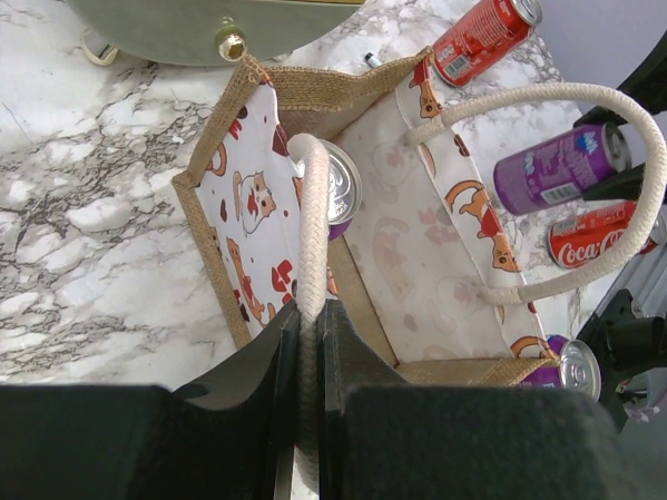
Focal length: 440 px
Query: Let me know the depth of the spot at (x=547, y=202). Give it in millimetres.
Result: 428 mm.
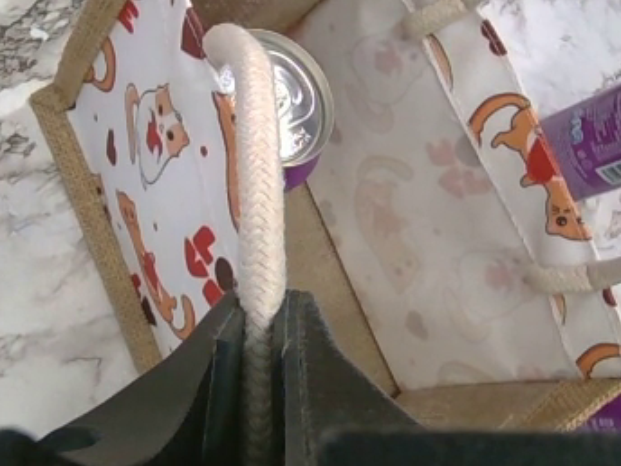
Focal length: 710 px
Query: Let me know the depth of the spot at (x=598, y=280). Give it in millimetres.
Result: 268 mm.
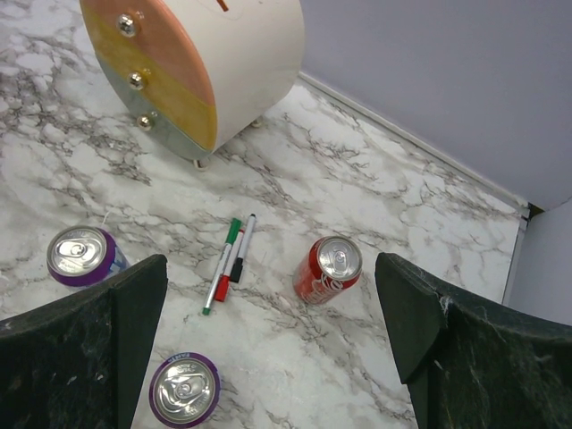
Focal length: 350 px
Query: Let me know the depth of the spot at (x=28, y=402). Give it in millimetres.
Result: 67 mm.
